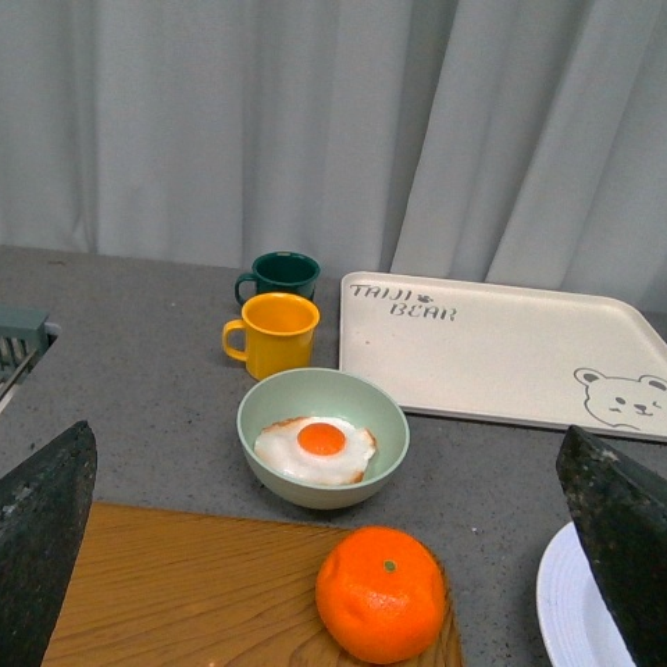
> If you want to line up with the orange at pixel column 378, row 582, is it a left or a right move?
Right
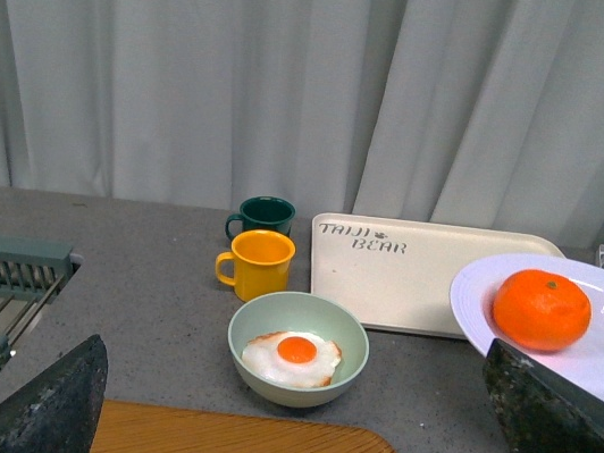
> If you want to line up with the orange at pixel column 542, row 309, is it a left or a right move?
Right
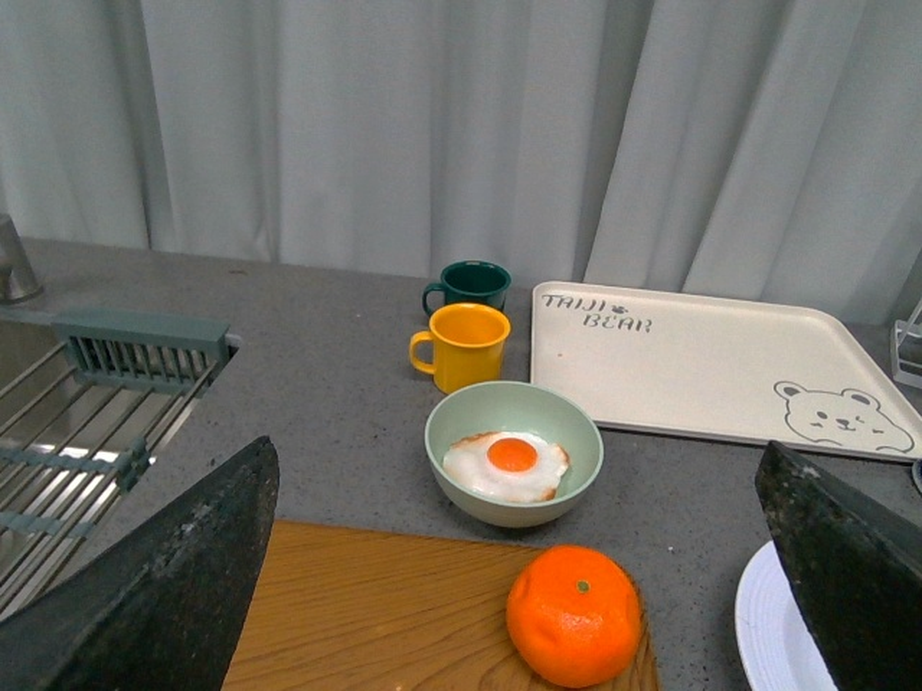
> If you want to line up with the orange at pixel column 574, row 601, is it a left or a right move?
Right
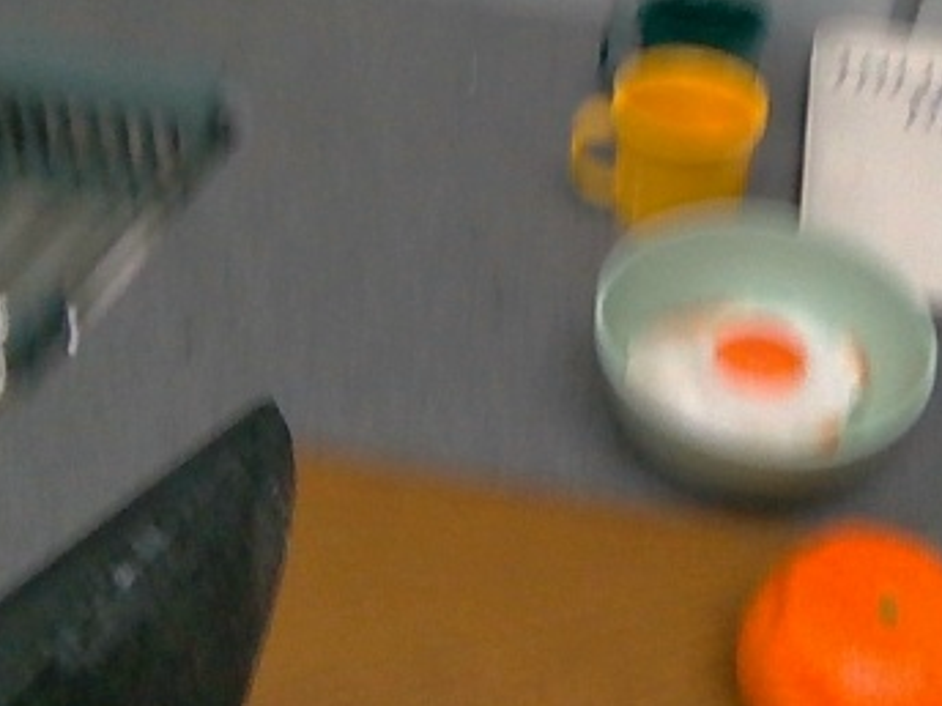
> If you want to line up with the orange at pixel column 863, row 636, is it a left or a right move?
Right
